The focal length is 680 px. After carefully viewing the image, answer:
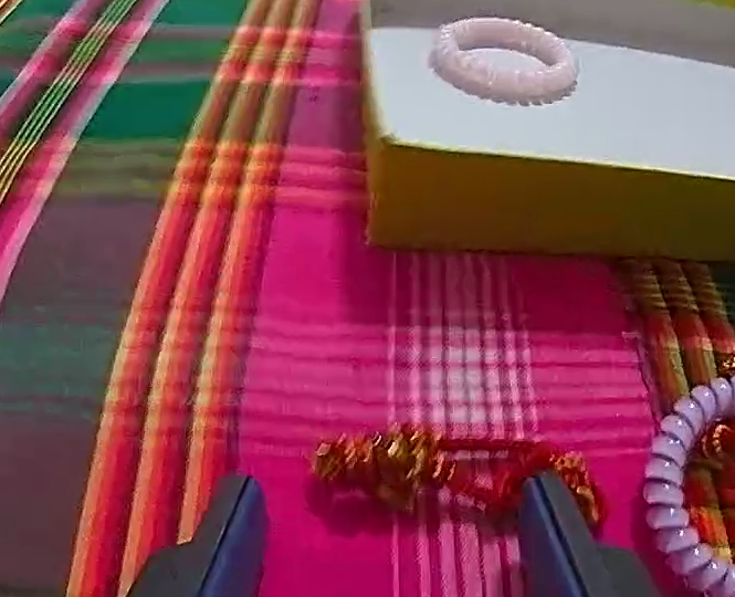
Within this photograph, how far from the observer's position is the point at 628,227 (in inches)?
6.77

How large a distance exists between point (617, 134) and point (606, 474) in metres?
0.132

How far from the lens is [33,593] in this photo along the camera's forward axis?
11.1 cm

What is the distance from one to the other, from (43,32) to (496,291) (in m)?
0.211

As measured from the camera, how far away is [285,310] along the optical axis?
0.162 metres

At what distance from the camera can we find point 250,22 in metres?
0.257

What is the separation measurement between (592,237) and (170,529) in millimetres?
127

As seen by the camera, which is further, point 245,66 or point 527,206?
point 245,66

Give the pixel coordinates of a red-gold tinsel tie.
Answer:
[440,473]

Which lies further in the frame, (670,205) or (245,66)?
(245,66)

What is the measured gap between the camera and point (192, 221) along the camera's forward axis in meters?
0.179

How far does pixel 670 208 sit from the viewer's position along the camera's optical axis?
6.56 inches

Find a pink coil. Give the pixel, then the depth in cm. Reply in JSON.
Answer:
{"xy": [506, 53], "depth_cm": 25.2}

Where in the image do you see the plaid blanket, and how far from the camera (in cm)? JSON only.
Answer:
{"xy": [75, 313], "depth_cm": 15.6}

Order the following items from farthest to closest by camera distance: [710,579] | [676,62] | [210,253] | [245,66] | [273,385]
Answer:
[676,62]
[245,66]
[210,253]
[273,385]
[710,579]

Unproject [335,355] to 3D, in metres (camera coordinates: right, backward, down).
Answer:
(-0.007, -0.155, 0.013)

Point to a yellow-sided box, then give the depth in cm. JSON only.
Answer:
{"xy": [683, 213], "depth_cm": 16.8}

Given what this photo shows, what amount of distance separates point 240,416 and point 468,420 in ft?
0.162

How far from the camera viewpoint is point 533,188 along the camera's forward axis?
161 millimetres

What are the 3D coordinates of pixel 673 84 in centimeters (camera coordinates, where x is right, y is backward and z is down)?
(12.6, -25.3, -9.0)

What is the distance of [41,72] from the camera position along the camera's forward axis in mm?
224
